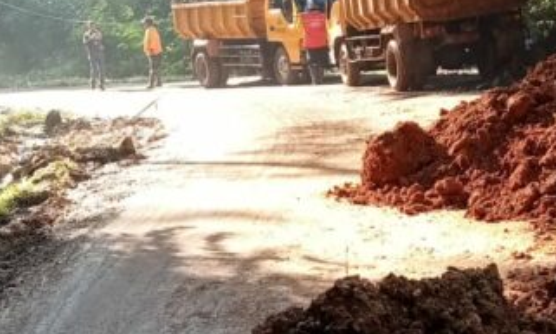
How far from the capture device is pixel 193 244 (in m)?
9.94

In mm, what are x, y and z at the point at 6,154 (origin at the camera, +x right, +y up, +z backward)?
(-3751, 169, -17492)

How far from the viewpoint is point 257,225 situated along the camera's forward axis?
10.5 m

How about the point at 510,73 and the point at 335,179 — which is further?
the point at 510,73

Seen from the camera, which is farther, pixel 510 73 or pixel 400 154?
pixel 510 73

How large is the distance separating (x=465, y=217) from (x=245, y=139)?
7027mm

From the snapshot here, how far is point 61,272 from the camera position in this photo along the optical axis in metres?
9.39

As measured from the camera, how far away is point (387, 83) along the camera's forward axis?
24122mm

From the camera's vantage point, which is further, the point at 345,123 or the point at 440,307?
the point at 345,123

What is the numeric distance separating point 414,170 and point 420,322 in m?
5.11

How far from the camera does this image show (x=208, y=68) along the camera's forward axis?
3091 cm

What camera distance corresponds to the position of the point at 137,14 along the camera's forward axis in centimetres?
4982

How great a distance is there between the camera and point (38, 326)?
25.9 ft

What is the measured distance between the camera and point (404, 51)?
20993 millimetres

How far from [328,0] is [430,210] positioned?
50.8 feet

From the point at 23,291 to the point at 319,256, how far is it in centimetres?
211

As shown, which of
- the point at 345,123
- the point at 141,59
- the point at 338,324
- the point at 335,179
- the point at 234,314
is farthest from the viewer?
the point at 141,59

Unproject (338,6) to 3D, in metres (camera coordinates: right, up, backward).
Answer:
(1.13, 3.00, -24.12)

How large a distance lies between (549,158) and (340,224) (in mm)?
1827

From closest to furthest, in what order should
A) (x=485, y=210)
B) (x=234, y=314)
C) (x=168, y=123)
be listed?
(x=234, y=314) → (x=485, y=210) → (x=168, y=123)

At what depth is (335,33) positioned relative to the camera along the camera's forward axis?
25.0 meters

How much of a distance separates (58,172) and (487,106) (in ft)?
16.2

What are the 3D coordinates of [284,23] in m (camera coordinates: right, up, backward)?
(0.14, 3.07, -27.58)
